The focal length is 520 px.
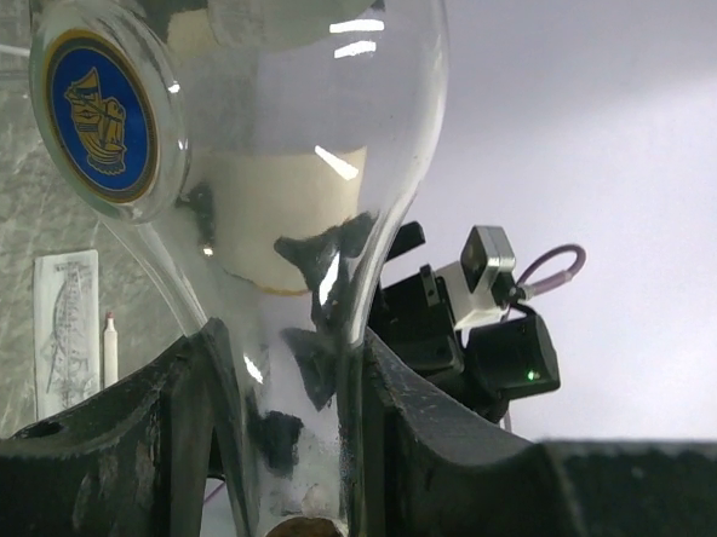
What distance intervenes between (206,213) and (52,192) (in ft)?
1.289

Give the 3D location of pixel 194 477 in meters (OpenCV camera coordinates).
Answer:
(-0.031, 0.040, 0.097)

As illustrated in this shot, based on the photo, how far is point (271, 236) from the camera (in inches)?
3.95

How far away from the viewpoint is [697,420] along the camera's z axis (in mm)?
927

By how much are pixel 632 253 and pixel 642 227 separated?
4.4cm

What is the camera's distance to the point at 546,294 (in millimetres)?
944

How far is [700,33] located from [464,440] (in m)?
1.015

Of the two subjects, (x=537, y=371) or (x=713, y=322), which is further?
(x=713, y=322)

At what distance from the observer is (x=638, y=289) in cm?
91.6

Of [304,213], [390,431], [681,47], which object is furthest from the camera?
[681,47]

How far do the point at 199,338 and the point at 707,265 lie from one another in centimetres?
98.9

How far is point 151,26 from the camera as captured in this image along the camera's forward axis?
0.084 metres

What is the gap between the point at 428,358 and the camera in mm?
373

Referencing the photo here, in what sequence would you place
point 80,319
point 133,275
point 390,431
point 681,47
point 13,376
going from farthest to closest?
point 681,47, point 133,275, point 80,319, point 13,376, point 390,431

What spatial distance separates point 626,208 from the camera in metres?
0.895

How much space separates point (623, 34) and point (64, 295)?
896mm

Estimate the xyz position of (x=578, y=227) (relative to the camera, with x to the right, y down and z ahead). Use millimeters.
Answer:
(363, -68, 905)

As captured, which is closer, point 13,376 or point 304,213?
point 304,213

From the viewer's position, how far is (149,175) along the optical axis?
93 millimetres

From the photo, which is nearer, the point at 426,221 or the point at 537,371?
the point at 537,371

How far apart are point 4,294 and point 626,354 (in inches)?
36.40

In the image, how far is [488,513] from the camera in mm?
42

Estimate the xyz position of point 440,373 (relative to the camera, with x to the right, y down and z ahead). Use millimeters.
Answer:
(57, 75, 382)
